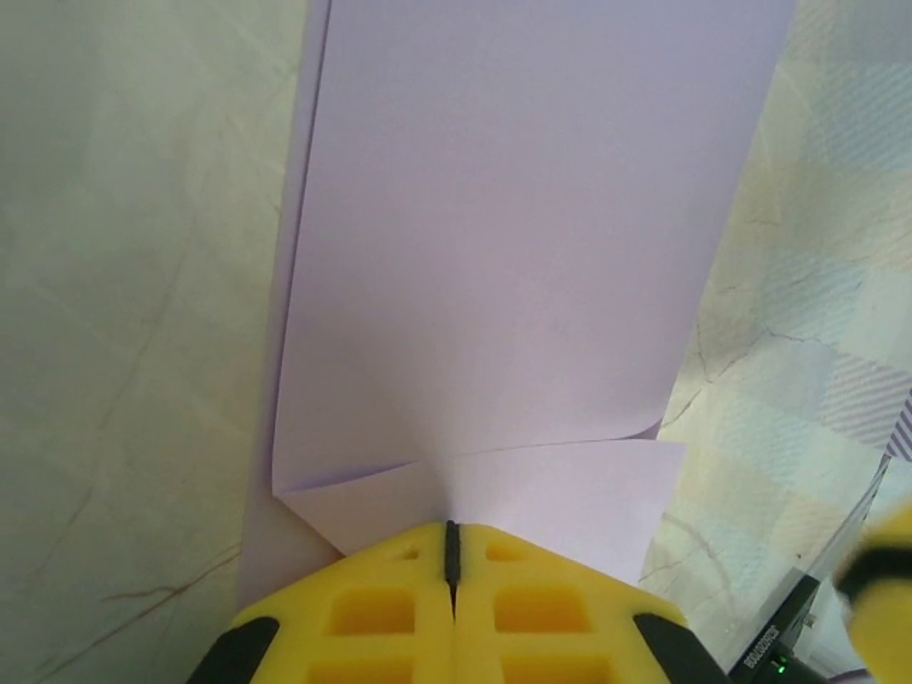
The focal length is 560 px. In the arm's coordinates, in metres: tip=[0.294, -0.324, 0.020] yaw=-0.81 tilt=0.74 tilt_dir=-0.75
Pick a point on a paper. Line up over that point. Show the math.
Paper: at (587, 502)
Going straight down, the gripper lands at: (442, 547)
Offset right in the image ≈ 0.042 m
Offset up in the image ≈ -0.014 m (as if seen from straight overhead; perspective puts the point's pixel above the landing spot)
Image right, in the arm's axes = (cos(yaw), sin(yaw)) = (cos(-0.81), sin(-0.81)) = (0.689, -0.724)
Image up, in the arm's axes = (-sin(yaw), cos(yaw)) = (0.724, 0.689)
Move = offset right * image right + offset up * image up = 0.042 * (0.689, -0.724) + (-0.014) * (0.724, 0.689) = (0.019, -0.040) m
New position = tip + move = (0.294, -0.324) + (0.019, -0.040) = (0.313, -0.364) m
Length of the move = sqrt(0.019^2 + (-0.040)^2) = 0.044 m
Lined up to begin with (within 0.02 m)? 0.044 >= 0.02, so no
